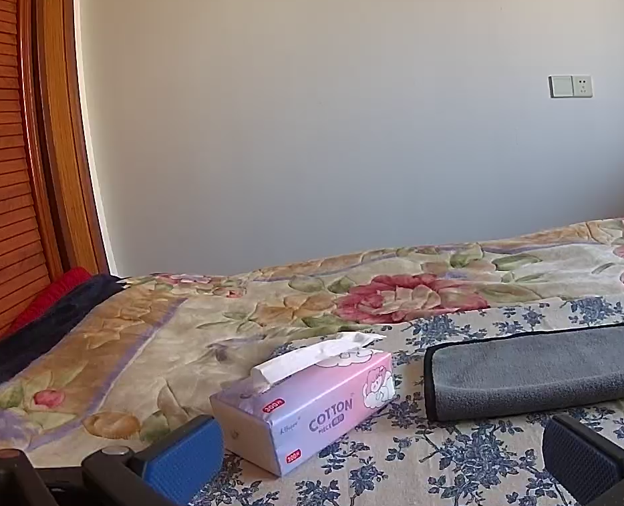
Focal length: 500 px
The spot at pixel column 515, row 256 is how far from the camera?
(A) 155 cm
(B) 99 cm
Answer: (B)
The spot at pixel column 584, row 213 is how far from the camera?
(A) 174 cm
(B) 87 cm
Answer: (A)
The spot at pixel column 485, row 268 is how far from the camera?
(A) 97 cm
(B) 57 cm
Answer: (A)
